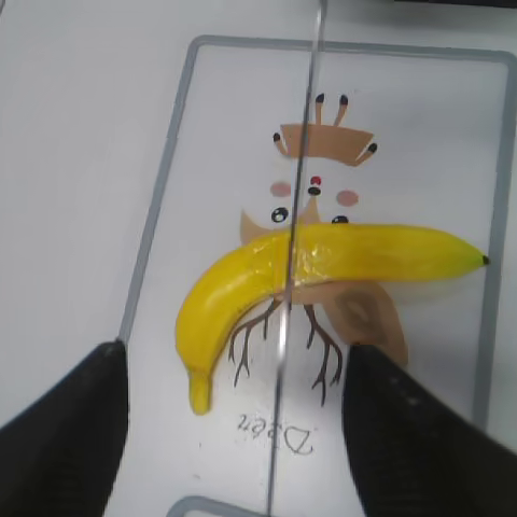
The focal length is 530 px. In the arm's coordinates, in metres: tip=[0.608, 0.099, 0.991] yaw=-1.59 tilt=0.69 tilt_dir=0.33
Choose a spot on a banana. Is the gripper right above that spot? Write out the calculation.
Banana: pixel (333, 252)
Going straight down, the gripper lands at: (322, 394)
Gap right in the image ≈ 0.013 m
Gap up in the image ≈ 0.077 m
Image right, in the arm's axes = (cos(yaw), sin(yaw)) = (cos(-1.59), sin(-1.59)) = (-0.019, -1.000)
Image up, in the arm's axes = (-sin(yaw), cos(yaw)) = (1.000, -0.019)
Move = gap right * image right + gap up * image up = 0.013 * (-0.019, -1.000) + 0.077 * (1.000, -0.019) = (0.077, -0.014) m
Target = tip + move = (0.608, 0.099) + (0.077, -0.014) = (0.685, 0.085) m
Length of the move = sqrt(0.077^2 + (-0.014)^2) = 0.078 m
Lined up (within 0.02 m)? 0.078 >= 0.02, so no
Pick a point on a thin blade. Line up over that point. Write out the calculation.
Thin blade: pixel (319, 38)
Going straight down, the gripper lands at: (322, 394)
Gap right in the image ≈ 0.007 m
Gap up in the image ≈ 0.238 m
Image right, in the arm's axes = (cos(yaw), sin(yaw)) = (cos(-1.59), sin(-1.59)) = (-0.019, -1.000)
Image up, in the arm's axes = (-sin(yaw), cos(yaw)) = (1.000, -0.019)
Move = gap right * image right + gap up * image up = 0.007 * (-0.019, -1.000) + 0.238 * (1.000, -0.019) = (0.238, -0.012) m
Target = tip + move = (0.608, 0.099) + (0.238, -0.012) = (0.846, 0.087) m
Length of the move = sqrt(0.238^2 + (-0.012)^2) = 0.238 m
Already lined up (within 0.02 m)? 0.238 >= 0.02, so no
